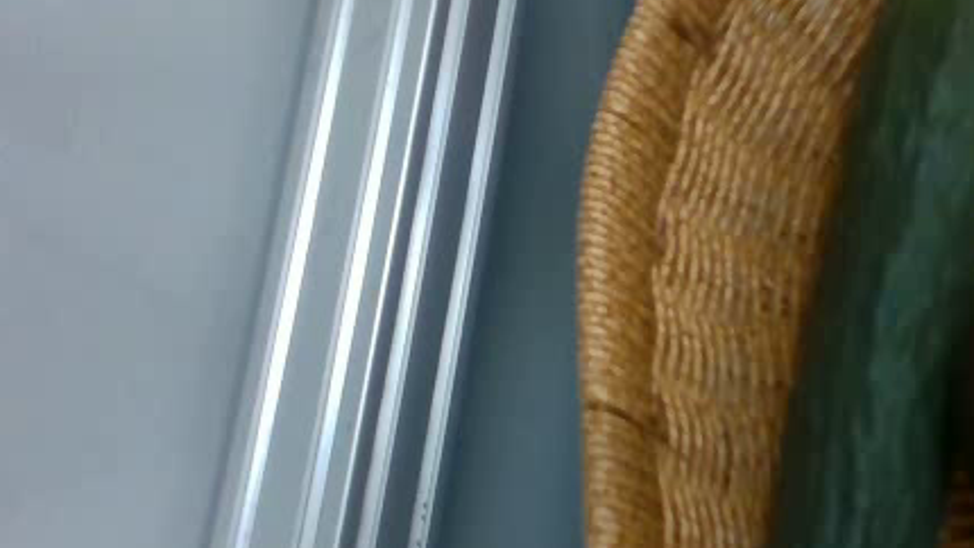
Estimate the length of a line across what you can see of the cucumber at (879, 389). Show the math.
Real size: about 3.3 cm
Edges: (798, 377), (948, 400)
Apparent size = sqrt((948 - 798)^2 + (400 - 377)^2) = 152 px
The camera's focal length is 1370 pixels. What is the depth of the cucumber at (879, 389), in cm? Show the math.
Distance = focal length * real size / apparent size = 1370 * 3.3 / 152 = 29.7 cm
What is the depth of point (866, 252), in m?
0.305
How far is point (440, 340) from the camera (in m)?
0.525
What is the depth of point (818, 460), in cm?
28.8
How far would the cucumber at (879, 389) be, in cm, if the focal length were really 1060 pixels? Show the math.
Distance = focal length * real size / apparent size = 1060 * 3.3 / 152 = 23.0 cm
